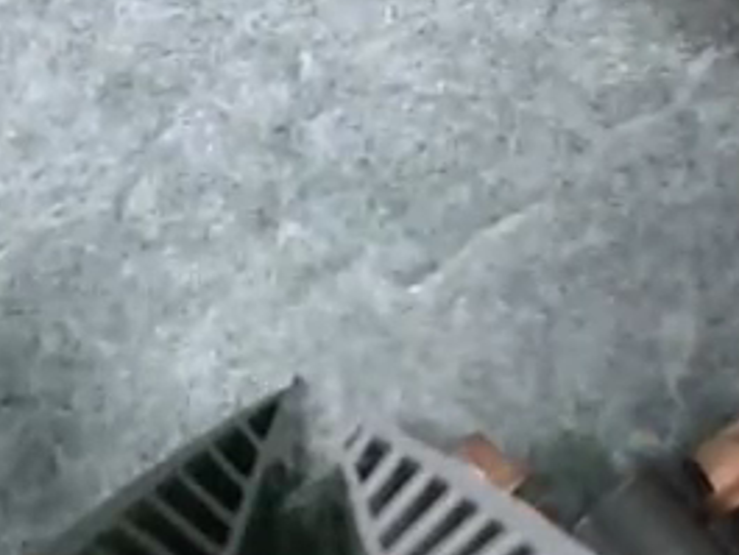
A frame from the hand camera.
**Question:** What's the distance from my viewpoint to the spot at pixel (715,455)? (Unit: cm) Return JSON.
**Answer:** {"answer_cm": 16.5}

**Question:** How far apart are the spot at pixel (241,444) and the spot at pixel (34,453) in real space, point to point? (Unit: cm) Return JSON.
**Answer:** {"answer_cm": 5.9}

**Question:** The spot at pixel (614,132) and the spot at pixel (241,444): which one is nearer to the camera? Return JSON.
**Answer:** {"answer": "spot at pixel (241,444)"}

**Question:** How far back from the lens is the spot at pixel (34,453)? (Unit: cm) Return JSON.
**Answer:** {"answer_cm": 17.6}

**Question:** Roughly how far is the spot at pixel (614,132) from the spot at pixel (561,369) in the actual scene? (Unit: cm) Return JSON.
**Answer:** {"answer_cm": 3.9}

**Question:** the depth at the spot at pixel (723,324)? (Unit: cm) Return JSON.
**Answer:** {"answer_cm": 18.2}

